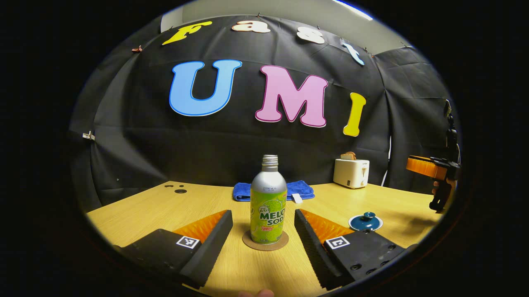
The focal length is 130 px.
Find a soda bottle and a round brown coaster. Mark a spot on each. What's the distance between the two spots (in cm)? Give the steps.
Soda bottle: pixel (268, 201), depth: about 18.6 cm
Round brown coaster: pixel (266, 247), depth: about 18.5 cm
Difference in the image plane: about 12.0 cm
Depth difference = 18.6 - 18.5 = 0.1 cm
Straight-line distance = sqrt(difference in the image plane^2 + depth difference^2) = sqrt(12.0^2 + 0.1^2) = 12.0 cm
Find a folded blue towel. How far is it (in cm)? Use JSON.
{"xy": [303, 189], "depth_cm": 51.0}
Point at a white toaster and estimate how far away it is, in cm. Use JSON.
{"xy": [351, 172], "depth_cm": 54.1}
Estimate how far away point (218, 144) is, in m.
0.514
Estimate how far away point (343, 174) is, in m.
0.593
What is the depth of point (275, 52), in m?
0.477
